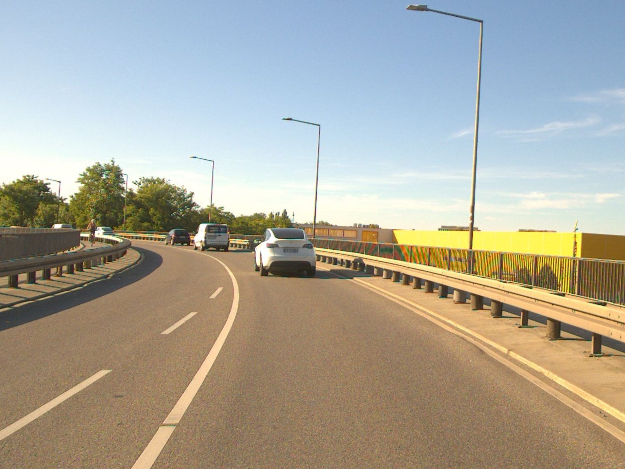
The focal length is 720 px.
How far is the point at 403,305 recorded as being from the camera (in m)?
15.0

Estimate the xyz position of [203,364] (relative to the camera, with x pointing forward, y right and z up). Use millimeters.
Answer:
(8122, -1212, -1391)

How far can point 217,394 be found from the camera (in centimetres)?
674

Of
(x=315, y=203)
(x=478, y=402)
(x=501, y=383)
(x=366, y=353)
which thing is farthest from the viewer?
(x=315, y=203)

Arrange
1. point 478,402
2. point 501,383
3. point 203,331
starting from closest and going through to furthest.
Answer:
1. point 478,402
2. point 501,383
3. point 203,331

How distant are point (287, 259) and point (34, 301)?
967 cm

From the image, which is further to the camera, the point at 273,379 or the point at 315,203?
the point at 315,203

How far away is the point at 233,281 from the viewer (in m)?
22.0

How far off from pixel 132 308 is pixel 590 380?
985 cm

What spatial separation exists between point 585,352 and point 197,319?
670 centimetres

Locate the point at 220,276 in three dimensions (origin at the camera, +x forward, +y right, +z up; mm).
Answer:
(24216, -3075, -1347)

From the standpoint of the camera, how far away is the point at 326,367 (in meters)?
8.02

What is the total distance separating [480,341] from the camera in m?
9.80

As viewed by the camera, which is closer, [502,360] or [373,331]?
[502,360]

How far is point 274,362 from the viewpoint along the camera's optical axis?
27.4 ft

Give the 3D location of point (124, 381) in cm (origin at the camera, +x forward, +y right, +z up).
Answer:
(739, -189, -142)

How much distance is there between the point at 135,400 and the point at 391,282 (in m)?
15.0

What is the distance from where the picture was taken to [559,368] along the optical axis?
24.9 feet

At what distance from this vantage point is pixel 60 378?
742 cm

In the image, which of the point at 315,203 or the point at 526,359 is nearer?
the point at 526,359

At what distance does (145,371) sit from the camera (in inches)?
310

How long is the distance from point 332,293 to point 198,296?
336 centimetres

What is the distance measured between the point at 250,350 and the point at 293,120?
40751 millimetres
